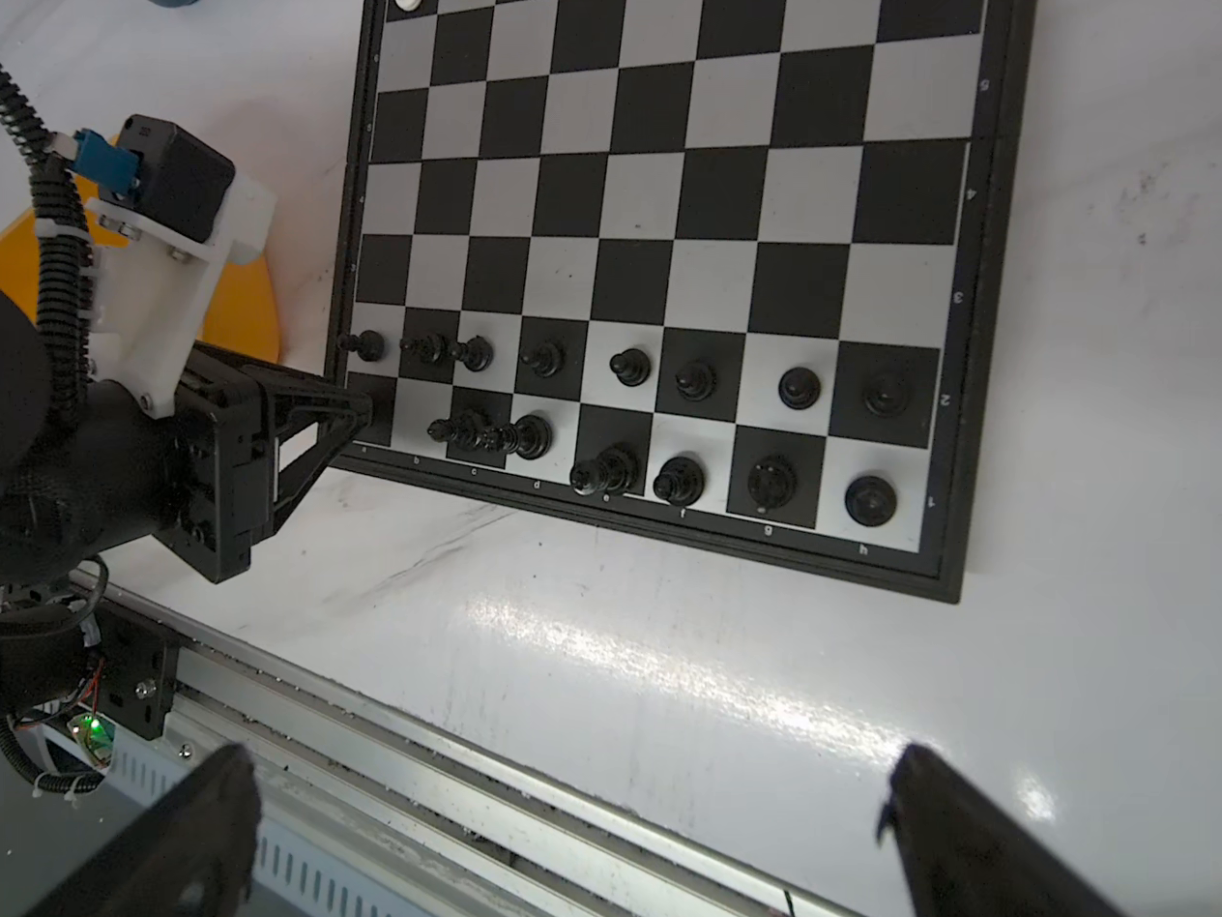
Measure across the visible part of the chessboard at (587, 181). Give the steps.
True size ~ 31.5 cm
Endpoints: (350, 152), (1004, 232)
Size in pixels = sqrt((1004 - 350)**2 + (232 - 152)**2) = 659 px
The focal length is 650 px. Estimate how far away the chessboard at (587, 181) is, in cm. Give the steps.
Distance from the camera = focal length * true size / size in pixels = 650 * 31.5 / 659 = 31.1 cm
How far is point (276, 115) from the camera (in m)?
0.419
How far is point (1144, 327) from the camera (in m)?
0.232
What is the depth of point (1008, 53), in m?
0.233
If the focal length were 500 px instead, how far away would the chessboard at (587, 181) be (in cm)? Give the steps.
Distance from the camera = focal length * true size / size in pixels = 500 * 31.5 / 659 = 23.9 cm
